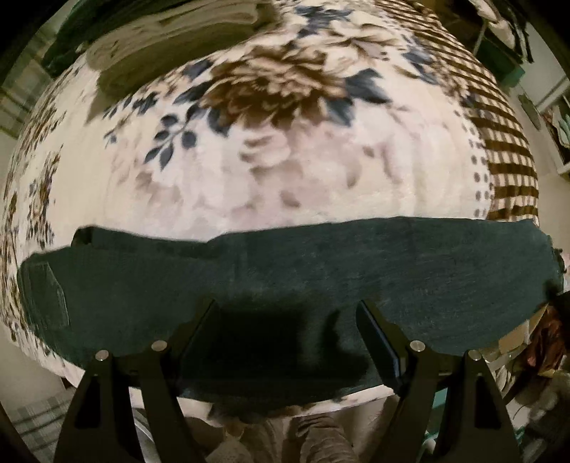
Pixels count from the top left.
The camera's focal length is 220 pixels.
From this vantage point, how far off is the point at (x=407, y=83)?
About 6.5 inches.

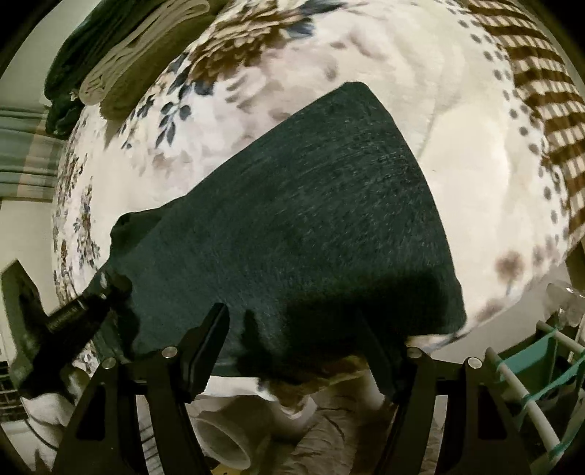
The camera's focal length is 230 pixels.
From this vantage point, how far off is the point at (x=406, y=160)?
About 4.0 inches.

